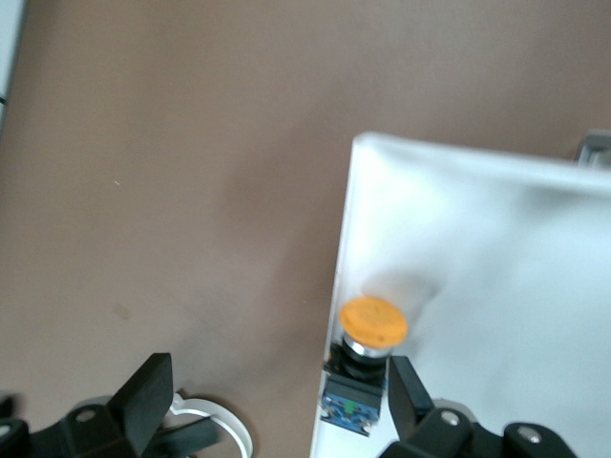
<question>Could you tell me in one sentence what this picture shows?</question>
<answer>Two black gripper fingers reach in from the bottom edge, with a round orange-topped part attached to a small circuit board on a white tray-like object at the right, and a curved white piece near the left finger on a brownish surface.</answer>
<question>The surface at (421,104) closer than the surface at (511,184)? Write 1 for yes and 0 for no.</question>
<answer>0</answer>
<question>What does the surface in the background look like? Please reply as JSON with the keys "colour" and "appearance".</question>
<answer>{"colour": "brownish beige", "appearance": "plain and mostly smooth, with soft shadows"}</answer>
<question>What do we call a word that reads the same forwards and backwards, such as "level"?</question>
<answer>It's called a palindrome.</answer>
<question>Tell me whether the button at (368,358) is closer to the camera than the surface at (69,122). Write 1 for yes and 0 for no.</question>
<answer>1</answer>
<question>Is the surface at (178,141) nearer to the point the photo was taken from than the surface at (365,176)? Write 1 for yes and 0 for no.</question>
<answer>0</answer>
